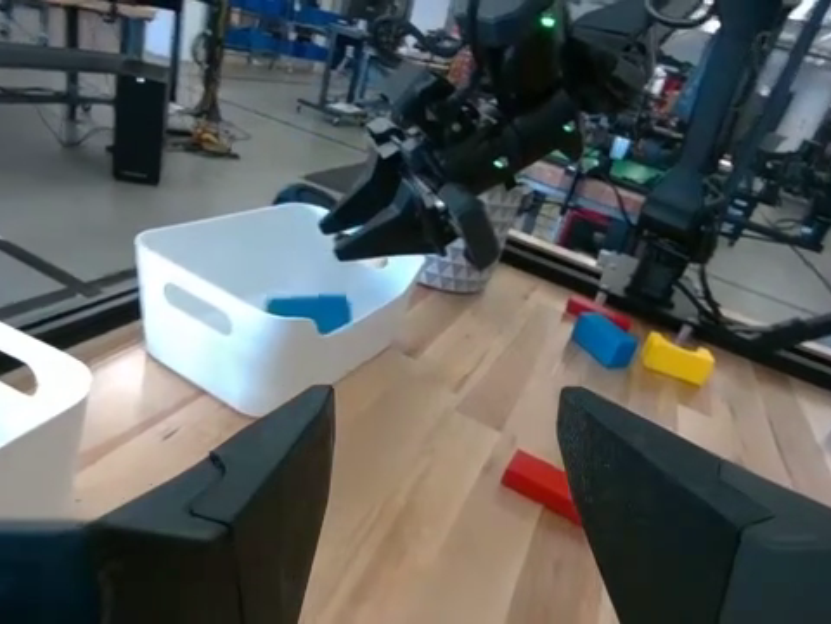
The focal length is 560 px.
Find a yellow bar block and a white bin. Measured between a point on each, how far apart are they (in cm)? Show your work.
Yellow bar block: at (672, 361), depth ≈ 57.3 cm
White bin: at (222, 262), depth ≈ 43.5 cm
Difference across the image ≈ 42.5 cm
Depth difference = 57.3 − 43.5 = 13.8 cm
Total distance = √(difference across the image² + depth difference²) = √(42.5² + 13.8²) = 44.7 cm
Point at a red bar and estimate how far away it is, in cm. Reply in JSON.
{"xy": [534, 477], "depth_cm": 35.9}
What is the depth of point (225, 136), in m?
4.332
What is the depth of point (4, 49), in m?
2.809
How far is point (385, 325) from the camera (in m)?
0.442
